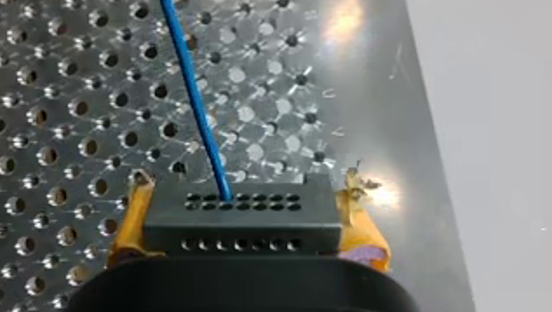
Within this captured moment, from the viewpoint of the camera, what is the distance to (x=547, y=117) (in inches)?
11.60

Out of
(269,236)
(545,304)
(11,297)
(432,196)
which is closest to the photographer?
(269,236)

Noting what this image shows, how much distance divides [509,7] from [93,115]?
0.227 meters

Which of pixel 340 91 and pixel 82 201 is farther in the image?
pixel 340 91

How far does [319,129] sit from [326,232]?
6.41 inches

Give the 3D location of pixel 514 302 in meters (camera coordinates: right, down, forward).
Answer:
(0.131, 0.081, 0.296)

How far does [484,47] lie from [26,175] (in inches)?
9.70

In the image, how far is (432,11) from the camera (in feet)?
0.944

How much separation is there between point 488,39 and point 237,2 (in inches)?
5.35

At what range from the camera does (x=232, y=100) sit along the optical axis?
26.4 cm

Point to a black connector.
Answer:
(244, 215)

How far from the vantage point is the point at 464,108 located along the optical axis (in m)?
0.289

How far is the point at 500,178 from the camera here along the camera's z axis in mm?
291

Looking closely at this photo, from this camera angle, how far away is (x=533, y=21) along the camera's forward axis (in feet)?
0.967

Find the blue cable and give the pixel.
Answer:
[188,81]

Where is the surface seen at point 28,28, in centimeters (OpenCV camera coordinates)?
(-12.1, -6.2, 25.1)

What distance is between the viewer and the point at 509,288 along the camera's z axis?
11.61 inches

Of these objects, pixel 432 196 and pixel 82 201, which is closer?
pixel 82 201

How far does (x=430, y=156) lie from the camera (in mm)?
277
